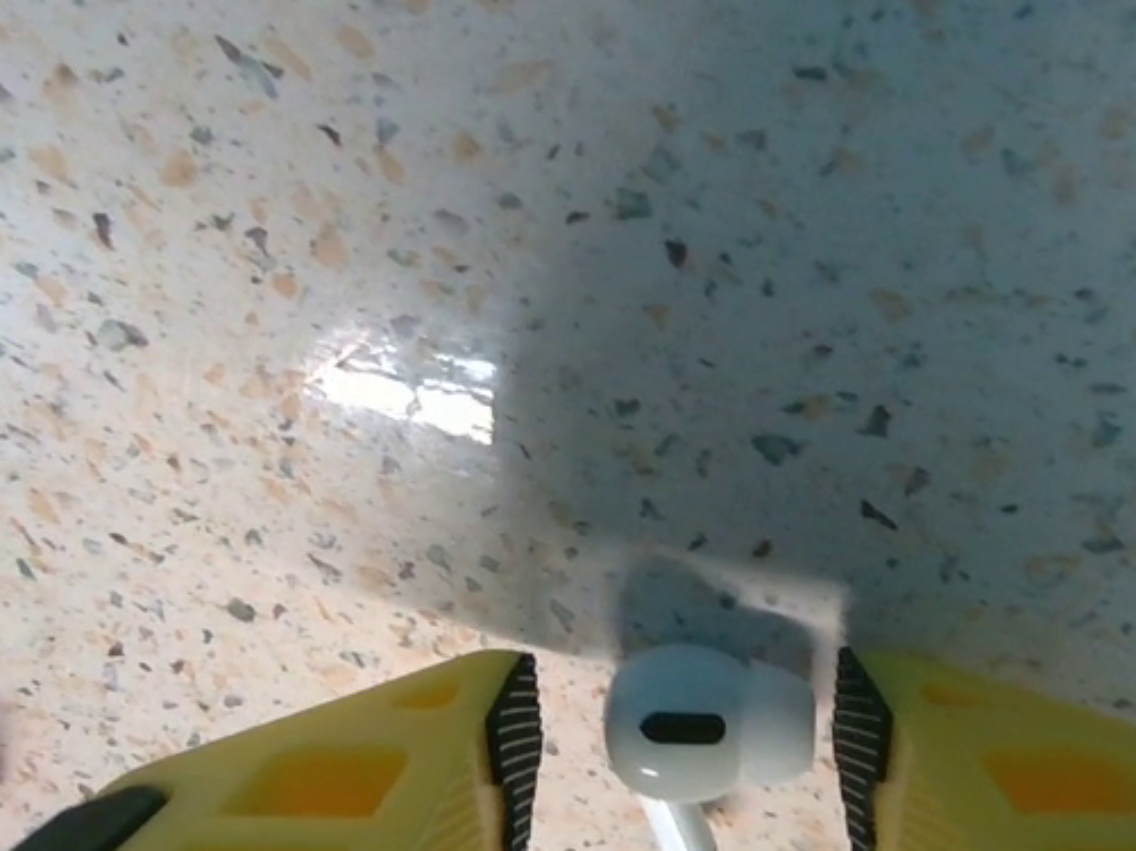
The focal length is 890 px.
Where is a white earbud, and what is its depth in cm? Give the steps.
Pixel: (710, 722)
Endpoints: (639, 793), (765, 666)
Size in pixels = sqrt((765 - 639)^2 + (793 - 666)^2) = 179 px
Actual size ≈ 1.8 cm
Distance from the camera = focal length * actual size / size in pixels = 890 * 1.8 / 179 = 8.9 cm
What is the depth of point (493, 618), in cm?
10.1
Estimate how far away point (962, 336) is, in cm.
7.7
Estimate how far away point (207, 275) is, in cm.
9.0
